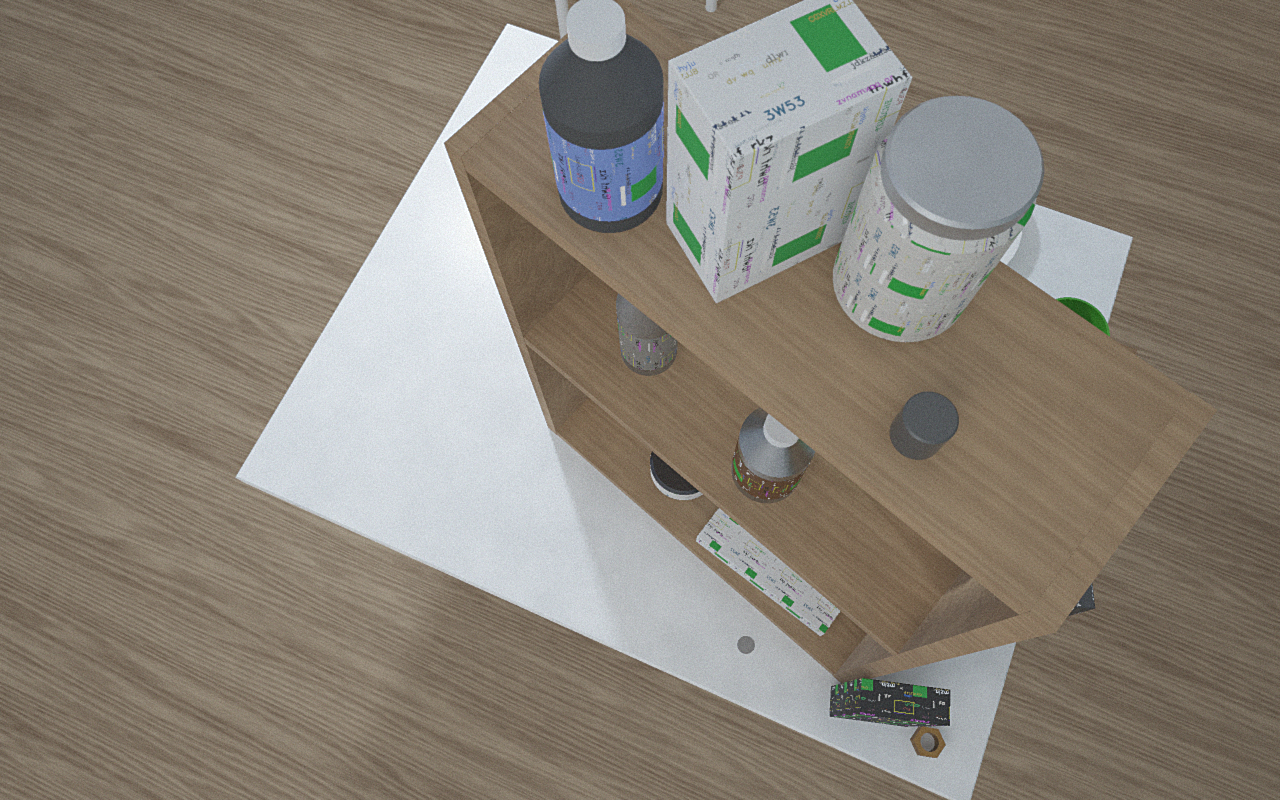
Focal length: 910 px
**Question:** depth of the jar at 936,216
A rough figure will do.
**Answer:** approx. 441 mm

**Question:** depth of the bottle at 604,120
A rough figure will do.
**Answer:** approx. 493 mm

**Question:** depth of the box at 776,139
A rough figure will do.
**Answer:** approx. 436 mm

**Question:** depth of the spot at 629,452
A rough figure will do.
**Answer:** approx. 1175 mm

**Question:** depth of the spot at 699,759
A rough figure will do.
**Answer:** approx. 1708 mm

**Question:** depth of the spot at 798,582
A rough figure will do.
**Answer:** approx. 1083 mm

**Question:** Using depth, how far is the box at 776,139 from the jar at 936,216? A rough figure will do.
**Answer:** approx. 86 mm

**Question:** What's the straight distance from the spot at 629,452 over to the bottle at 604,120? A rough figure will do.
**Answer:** approx. 716 mm

